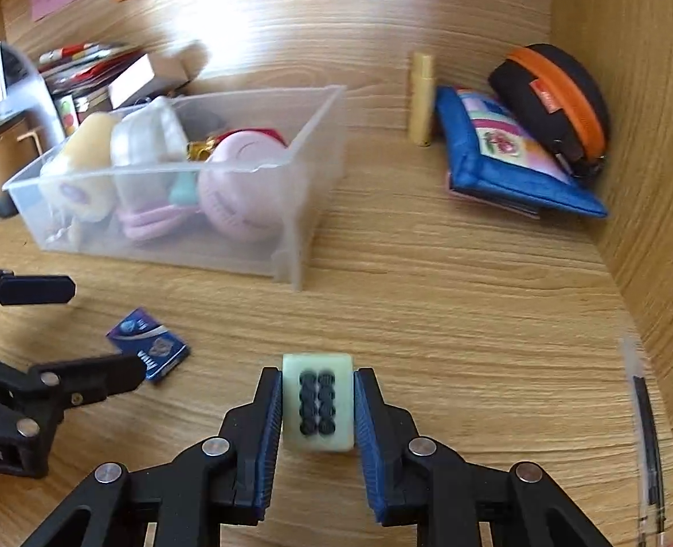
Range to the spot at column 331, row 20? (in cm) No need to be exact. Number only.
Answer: 32
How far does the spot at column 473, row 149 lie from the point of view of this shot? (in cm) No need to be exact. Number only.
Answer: 22
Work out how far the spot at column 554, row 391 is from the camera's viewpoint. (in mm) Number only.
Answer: 147
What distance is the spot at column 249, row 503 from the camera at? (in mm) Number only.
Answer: 61
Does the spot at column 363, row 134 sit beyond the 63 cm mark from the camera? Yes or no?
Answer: no
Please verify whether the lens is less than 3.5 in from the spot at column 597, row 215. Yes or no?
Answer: no
